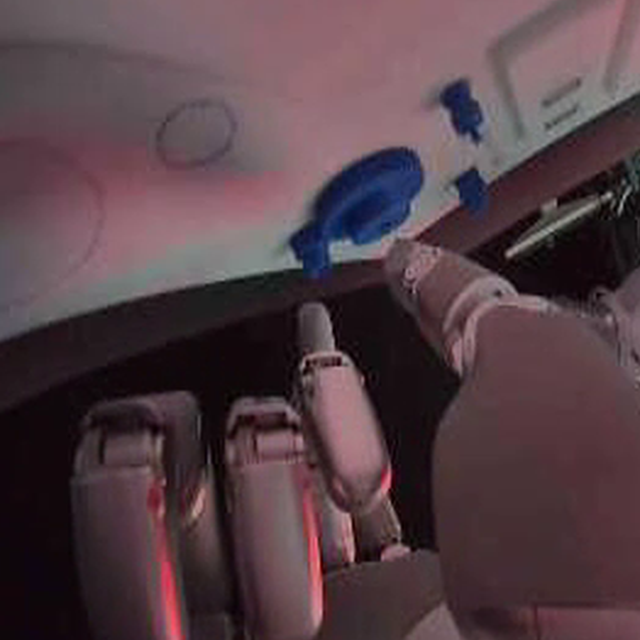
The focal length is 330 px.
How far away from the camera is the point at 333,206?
15.7cm

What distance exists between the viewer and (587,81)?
125mm

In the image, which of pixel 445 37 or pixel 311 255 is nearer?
pixel 445 37

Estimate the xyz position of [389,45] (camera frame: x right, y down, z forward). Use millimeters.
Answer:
(17, -68, 89)

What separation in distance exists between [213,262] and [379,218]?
87 millimetres

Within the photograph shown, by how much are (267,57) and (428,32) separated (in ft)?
0.17

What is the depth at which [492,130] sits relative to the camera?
0.549 feet

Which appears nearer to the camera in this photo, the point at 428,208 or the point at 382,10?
the point at 382,10

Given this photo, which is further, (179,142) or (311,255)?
(311,255)

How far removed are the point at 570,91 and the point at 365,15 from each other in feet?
0.46

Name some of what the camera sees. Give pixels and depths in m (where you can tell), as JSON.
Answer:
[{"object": "empty palm", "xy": [323, 589]}, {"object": "gear", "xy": [360, 203], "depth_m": 0.165}]

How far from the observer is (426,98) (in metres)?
0.12

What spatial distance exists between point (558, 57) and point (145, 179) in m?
0.16

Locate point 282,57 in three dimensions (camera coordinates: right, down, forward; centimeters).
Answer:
(-1.3, -5.6, 8.1)

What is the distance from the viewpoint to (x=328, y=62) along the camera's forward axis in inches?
3.47

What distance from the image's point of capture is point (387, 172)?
14.5 centimetres

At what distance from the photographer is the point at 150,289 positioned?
6.26 inches

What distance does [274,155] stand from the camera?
120 mm
